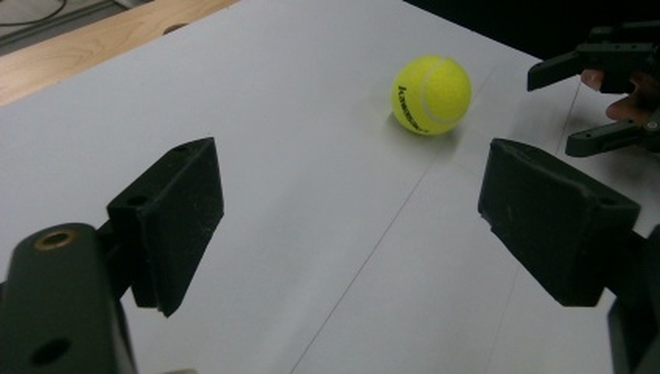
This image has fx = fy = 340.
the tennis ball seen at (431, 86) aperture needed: 6.4 centimeters.
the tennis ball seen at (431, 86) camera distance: 26.4 centimeters.
